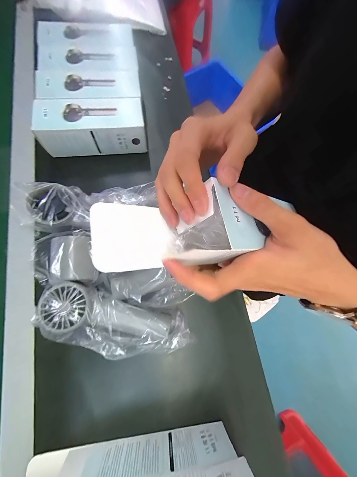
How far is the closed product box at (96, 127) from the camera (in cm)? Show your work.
Opposite edges: (32, 129), (145, 126)
Real size ≈ 18.7 cm
Size in pixels = √((145 - 32)² + (129 - 126)²) = 113 px
Focal length ≈ 180 px
Depth = focal length × real size / size in pixels = 180 × 18.7 / 113 = 29.8 cm
